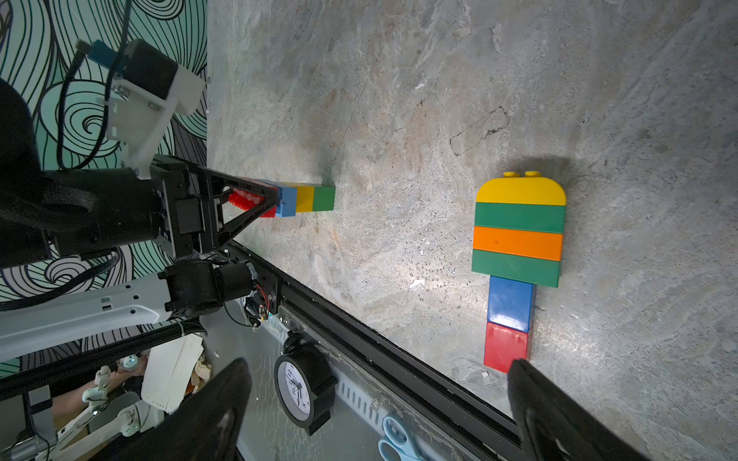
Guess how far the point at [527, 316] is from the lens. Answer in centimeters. The point at [527, 316] sits about 20.7 centimeters away.
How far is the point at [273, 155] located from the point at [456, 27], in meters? Straight line: 0.340 meters.
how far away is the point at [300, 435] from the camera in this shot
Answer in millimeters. That's 475 millimeters.
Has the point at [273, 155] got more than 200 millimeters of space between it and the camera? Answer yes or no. yes
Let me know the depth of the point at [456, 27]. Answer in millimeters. Approximately 253 millimeters.
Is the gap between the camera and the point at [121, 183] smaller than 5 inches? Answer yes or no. no
